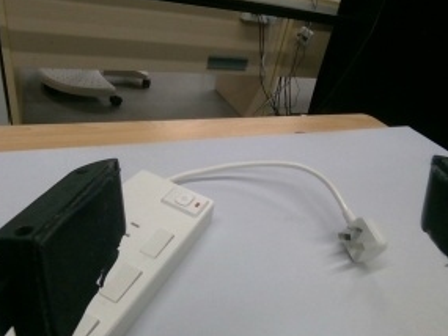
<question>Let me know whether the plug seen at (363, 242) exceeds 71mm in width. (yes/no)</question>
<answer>no</answer>
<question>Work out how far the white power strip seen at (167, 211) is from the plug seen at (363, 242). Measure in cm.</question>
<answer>18.6cm</answer>
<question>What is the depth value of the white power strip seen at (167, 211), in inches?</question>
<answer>12.0in</answer>
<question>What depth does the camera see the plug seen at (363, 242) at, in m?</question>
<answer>0.322m</answer>
